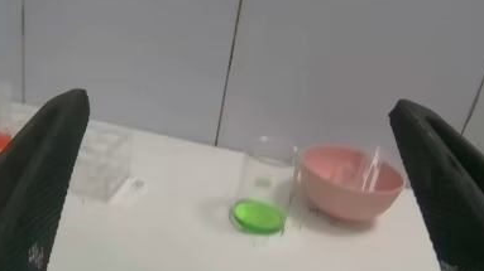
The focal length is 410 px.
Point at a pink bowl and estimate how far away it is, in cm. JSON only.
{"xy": [330, 160], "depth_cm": 65.9}
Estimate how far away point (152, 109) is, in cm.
77.1
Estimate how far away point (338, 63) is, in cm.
67.3
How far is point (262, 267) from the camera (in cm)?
47.1
